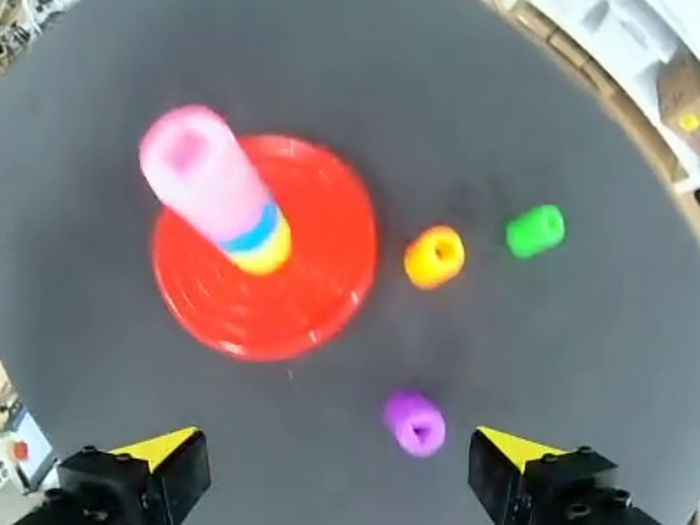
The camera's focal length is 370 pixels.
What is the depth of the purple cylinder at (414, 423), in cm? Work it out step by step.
True size: about 3.2 cm
Edge pixels: (394, 438), (435, 408)
Size in pixels = sqrt((435 - 394)^2 + (438 - 408)^2) = 51 px
Depth = focal length * true size / size in pixels = 370 * 3.2 / 51 = 23.2 cm
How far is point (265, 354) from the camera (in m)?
0.25
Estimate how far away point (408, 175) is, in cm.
28.5
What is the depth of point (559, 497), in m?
0.07
